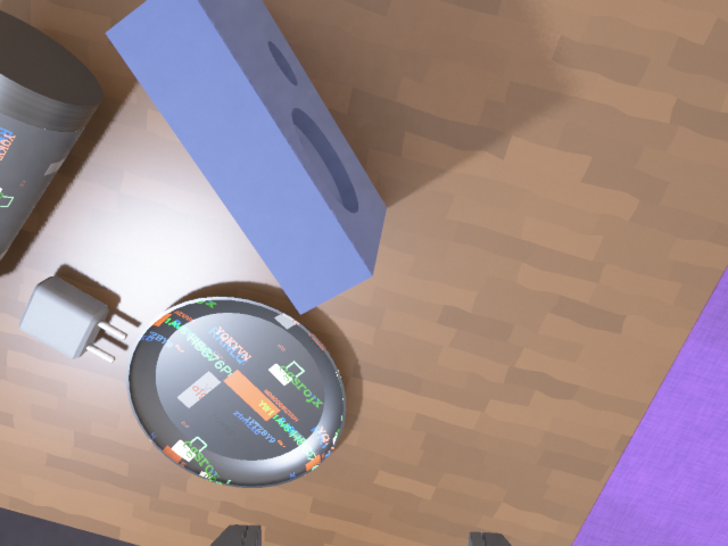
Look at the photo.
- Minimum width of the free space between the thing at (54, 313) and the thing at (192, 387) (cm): 0.6 cm
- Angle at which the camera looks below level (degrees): 68 deg
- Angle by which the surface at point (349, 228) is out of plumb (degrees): 1 deg
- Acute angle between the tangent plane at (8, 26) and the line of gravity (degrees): 0 deg
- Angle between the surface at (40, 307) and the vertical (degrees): 90 deg
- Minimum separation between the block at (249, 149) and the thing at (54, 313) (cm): 13.6 cm
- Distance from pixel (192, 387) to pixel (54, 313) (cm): 8.9 cm
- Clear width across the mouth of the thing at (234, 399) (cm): 13.1 cm
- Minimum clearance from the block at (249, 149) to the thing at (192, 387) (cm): 4.9 cm
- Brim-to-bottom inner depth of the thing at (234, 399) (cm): 0.9 cm
